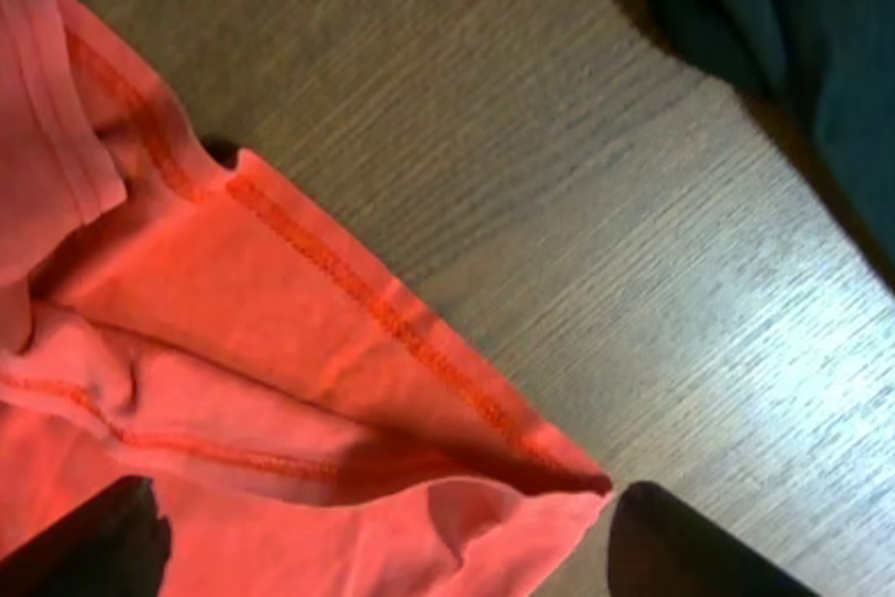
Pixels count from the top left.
How far is the cloth at (5, 308) beyond where the jaws currently end, along the gripper axis?
Along the tool axis, the cloth at (5, 308) sits beyond the tool tip by 4.6 inches.

what sideways move puts the gripper in line with the cloth at (5, 308)?
Relative to the jaws, the side-to-side position of the cloth at (5, 308) is 4.4 inches to the left.

